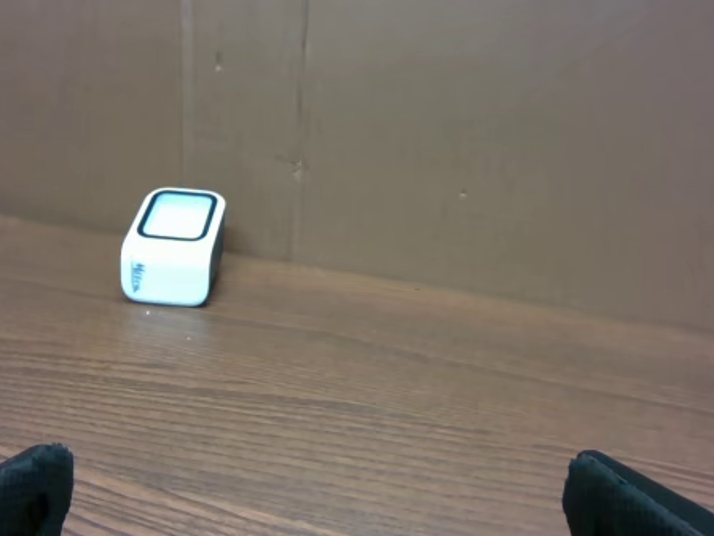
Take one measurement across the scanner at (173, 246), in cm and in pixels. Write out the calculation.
Real span ~ 9.4 cm
Edges: (123, 242), (220, 251)
Span in the image = sqrt((220 - 123)**2 + (251 - 242)**2) = 97 px
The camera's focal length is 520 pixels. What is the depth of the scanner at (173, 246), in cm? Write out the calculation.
Depth = focal length * real span / span in the image = 520 * 9.4 / 97 = 50.4 cm
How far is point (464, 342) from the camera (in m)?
0.505
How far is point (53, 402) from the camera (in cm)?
37.6
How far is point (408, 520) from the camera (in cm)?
30.8
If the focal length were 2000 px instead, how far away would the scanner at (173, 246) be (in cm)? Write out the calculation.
Depth = focal length * real span / span in the image = 2000 * 9.4 / 97 = 193.8 cm
